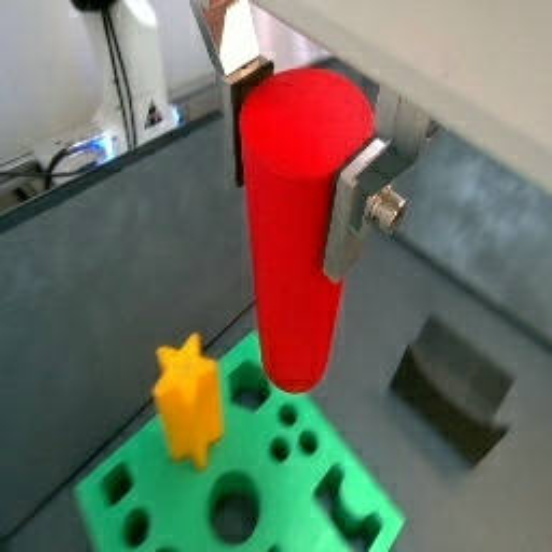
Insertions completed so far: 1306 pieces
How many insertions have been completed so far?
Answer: 1306 pieces
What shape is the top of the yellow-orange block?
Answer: A star
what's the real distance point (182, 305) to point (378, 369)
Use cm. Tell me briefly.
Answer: About 28.2 centimetres, straight-line.
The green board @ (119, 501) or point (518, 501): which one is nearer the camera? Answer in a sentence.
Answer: The green board @ (119, 501) is closest.
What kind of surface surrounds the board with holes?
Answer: A plain dark grey surface
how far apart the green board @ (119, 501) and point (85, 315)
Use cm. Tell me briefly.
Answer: 16.1 centimetres or so.
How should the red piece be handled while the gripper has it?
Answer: Keep it firmly held between both jaws and lift it clear of the other pieces before moving sideways.
